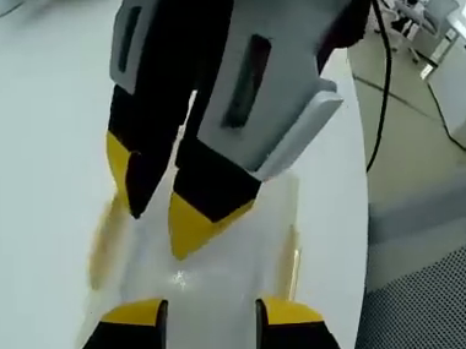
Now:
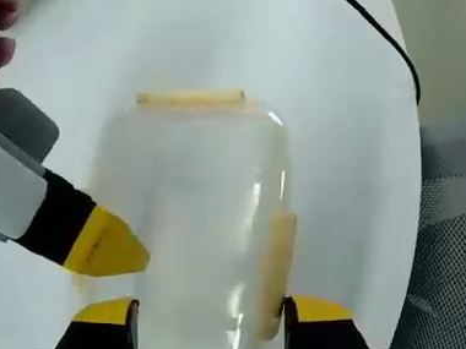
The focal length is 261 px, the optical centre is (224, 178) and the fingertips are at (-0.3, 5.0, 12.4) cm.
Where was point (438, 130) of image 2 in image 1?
[385, 206]
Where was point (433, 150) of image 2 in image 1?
[378, 221]
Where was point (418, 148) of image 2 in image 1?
[368, 218]
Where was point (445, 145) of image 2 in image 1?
[389, 215]
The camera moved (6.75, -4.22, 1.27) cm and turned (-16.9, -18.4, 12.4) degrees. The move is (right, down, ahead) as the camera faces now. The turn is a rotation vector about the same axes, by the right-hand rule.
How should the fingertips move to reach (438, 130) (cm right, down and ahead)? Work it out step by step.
Match in image 1: (385, 206)
Lens distortion: too large to triangulate
Depth by eye: about 15.5 cm
Right of the camera: about 17.4 cm
Down from the camera: about -3.9 cm
Offset = (right, down, depth) - fingertips = (17.4, -3.9, 15.5) - (-0.3, 5.0, 12.4) = (17.7, -8.9, 3.1) cm
Between the fingers? no
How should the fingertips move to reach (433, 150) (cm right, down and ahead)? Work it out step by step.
Match in image 1: (378, 221)
Lens distortion: too large to triangulate
Depth by eye: about 16.6 cm
Right of the camera: about 17.7 cm
Down from the camera: about -2.4 cm
Offset = (right, down, depth) - fingertips = (17.7, -2.4, 16.6) - (-0.3, 5.0, 12.4) = (18.0, -7.4, 4.2) cm
Between the fingers? no
